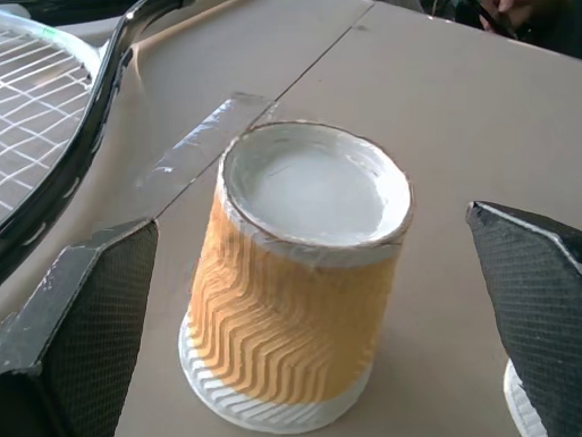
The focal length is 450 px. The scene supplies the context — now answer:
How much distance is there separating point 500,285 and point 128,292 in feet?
0.239

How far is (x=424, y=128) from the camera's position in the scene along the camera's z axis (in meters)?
0.315

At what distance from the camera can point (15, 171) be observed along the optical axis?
208 mm

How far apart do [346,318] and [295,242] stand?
30 millimetres

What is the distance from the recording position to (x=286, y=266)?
113mm

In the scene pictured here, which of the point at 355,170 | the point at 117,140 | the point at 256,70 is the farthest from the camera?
the point at 256,70

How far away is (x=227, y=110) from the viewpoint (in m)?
0.300

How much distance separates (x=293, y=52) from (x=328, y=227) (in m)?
0.299

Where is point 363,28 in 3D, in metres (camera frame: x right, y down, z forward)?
(0.071, -0.187, 0.436)

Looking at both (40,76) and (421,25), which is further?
(421,25)

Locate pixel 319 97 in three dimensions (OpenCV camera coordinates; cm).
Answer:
(2.1, -9.0, 33.0)

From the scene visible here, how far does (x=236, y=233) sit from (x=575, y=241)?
7.5cm

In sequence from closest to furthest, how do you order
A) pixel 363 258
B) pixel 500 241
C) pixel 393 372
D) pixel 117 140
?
1. pixel 500 241
2. pixel 363 258
3. pixel 393 372
4. pixel 117 140

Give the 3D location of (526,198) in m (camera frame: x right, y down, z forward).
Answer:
(0.141, -0.012, 0.271)

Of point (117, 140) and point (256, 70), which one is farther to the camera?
point (256, 70)

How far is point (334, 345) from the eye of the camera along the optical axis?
0.425ft

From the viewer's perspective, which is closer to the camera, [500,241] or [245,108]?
[500,241]

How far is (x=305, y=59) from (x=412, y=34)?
137mm

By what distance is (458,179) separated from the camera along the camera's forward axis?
27.5cm

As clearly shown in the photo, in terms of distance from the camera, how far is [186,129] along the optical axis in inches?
10.87

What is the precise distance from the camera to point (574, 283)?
6.9cm

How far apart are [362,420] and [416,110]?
0.239 m

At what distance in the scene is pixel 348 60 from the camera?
38.1cm
